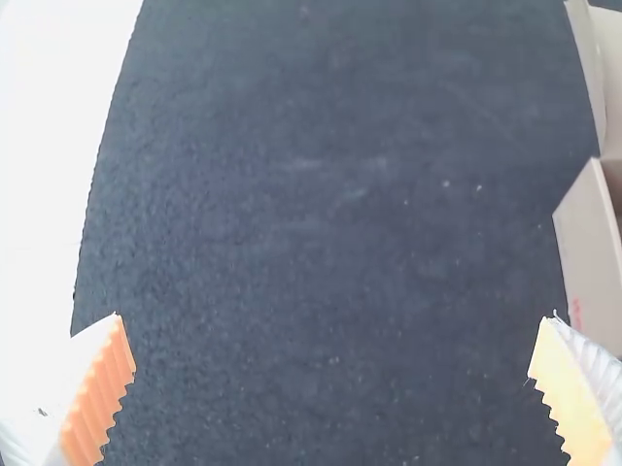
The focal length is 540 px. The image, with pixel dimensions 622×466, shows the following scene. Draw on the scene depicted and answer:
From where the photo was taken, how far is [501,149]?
0.411 meters

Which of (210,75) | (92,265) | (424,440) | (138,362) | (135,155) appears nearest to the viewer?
(424,440)

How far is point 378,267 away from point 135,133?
0.773 ft

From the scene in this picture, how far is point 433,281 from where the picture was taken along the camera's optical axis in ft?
1.209

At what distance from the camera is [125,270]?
0.374 metres

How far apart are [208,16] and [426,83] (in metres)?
0.228

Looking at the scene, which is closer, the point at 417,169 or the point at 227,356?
the point at 227,356

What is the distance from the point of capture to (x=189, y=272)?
37.3 cm

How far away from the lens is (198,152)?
1.357 feet

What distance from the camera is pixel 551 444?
0.319m

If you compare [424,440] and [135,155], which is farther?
[135,155]

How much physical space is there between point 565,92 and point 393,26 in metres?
0.174

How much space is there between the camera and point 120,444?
32.3 cm

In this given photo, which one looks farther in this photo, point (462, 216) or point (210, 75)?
point (210, 75)

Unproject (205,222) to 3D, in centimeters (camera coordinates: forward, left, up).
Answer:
(38.8, 9.6, 1.5)

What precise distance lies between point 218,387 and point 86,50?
1.289ft

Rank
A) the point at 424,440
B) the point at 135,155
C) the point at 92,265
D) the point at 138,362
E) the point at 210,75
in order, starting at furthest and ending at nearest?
the point at 210,75 → the point at 135,155 → the point at 92,265 → the point at 138,362 → the point at 424,440

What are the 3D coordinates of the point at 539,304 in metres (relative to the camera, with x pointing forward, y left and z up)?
(0.359, -0.147, -0.044)

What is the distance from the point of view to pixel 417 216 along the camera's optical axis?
388mm

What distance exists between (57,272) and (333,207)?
0.237 metres

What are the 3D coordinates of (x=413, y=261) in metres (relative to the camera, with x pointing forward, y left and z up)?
(0.375, -0.055, -0.013)

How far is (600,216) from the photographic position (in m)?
0.297

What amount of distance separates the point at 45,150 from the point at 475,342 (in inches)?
16.48
